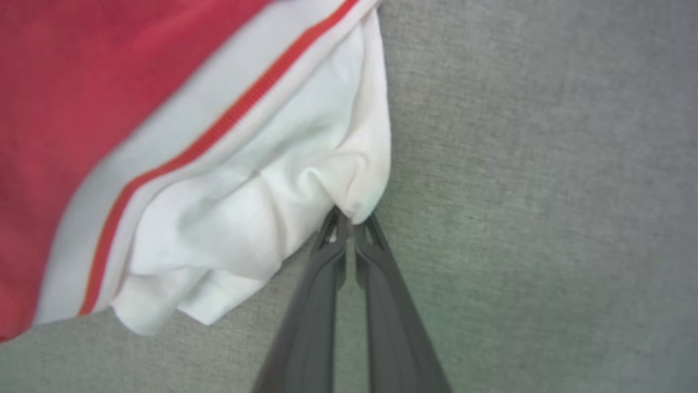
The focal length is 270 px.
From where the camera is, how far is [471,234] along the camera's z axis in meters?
0.100

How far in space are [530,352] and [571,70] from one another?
11.1cm

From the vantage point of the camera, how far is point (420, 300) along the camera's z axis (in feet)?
0.334

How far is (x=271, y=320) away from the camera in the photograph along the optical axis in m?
0.104

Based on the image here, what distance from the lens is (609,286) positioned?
0.101 meters

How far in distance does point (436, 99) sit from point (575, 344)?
11.3 cm

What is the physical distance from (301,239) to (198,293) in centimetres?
4.6

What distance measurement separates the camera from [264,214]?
0.089 metres

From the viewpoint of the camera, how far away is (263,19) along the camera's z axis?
88mm

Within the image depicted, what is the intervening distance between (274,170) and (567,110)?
111mm

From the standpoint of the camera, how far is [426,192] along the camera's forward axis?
99 millimetres

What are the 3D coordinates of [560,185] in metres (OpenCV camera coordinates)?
(0.080, -0.003, 0.099)

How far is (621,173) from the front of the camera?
9.8 centimetres

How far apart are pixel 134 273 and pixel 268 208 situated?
0.178 feet

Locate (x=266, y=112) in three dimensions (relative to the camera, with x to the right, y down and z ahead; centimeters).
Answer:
(-2.7, -2.7, 8.8)

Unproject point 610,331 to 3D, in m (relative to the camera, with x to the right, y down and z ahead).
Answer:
(0.108, 0.056, 0.103)

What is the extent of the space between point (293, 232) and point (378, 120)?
0.158 ft

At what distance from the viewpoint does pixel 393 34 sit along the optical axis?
0.096 metres
